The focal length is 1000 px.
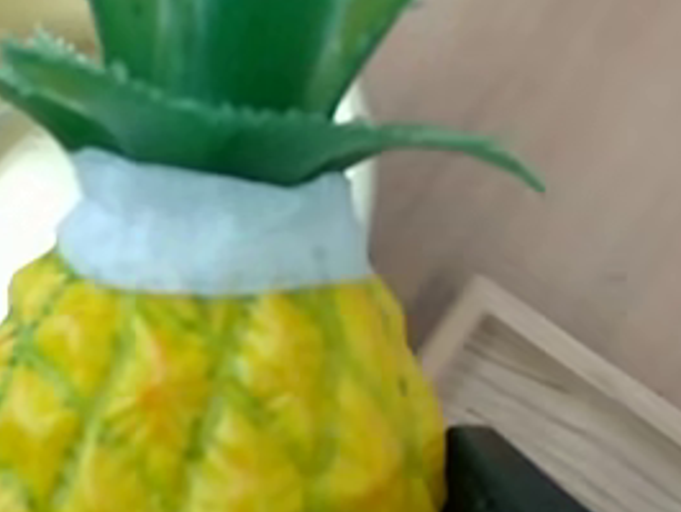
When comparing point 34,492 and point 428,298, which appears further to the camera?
point 428,298

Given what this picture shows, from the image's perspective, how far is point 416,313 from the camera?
0.313 metres

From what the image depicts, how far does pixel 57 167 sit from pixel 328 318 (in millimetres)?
243

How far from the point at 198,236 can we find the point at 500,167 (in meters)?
0.241

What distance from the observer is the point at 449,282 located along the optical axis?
315 millimetres

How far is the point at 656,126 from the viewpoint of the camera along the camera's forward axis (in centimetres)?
32.9

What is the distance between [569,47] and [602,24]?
1.5cm

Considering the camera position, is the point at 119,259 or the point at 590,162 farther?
the point at 590,162

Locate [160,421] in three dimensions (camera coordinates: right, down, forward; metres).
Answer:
(-0.017, 0.015, 0.091)

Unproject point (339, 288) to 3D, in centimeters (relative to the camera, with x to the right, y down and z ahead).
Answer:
(0.0, 0.3, 10.0)

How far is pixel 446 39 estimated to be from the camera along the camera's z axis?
0.338 metres

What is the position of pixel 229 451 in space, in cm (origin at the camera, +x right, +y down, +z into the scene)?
(-1.0, 1.8, 9.1)

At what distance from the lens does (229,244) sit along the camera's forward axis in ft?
0.310

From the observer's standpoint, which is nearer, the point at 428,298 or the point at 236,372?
the point at 236,372

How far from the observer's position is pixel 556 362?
28.5 centimetres

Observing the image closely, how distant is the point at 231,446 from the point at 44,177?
24.8cm

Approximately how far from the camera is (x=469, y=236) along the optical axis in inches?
12.58

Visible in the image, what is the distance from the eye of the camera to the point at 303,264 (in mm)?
97

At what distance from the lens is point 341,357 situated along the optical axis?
0.319 ft

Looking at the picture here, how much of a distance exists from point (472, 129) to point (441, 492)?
23.0 centimetres
